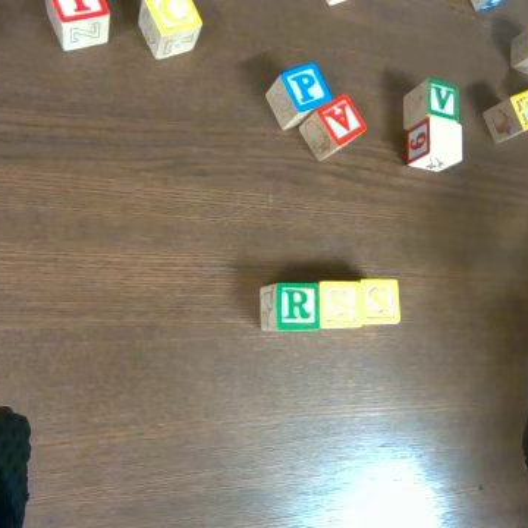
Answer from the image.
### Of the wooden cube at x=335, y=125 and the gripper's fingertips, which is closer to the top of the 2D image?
The wooden cube at x=335, y=125

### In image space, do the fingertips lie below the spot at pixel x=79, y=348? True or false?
True

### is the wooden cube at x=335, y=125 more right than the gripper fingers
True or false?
True

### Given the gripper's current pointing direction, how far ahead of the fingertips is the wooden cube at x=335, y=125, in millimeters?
273 mm

